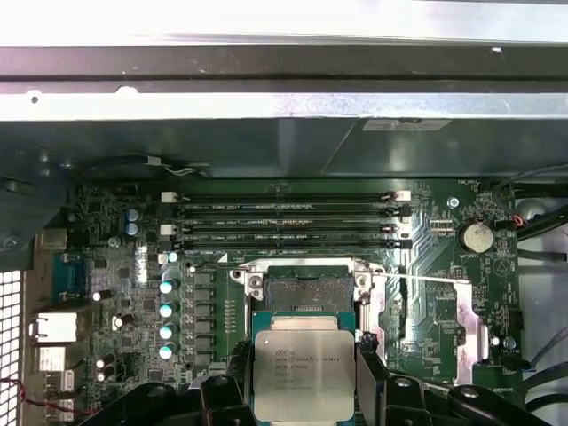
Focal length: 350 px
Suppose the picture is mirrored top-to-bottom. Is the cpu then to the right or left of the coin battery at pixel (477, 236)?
left
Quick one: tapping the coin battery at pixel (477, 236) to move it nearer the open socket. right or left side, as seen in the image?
right
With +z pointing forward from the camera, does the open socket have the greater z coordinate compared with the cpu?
yes
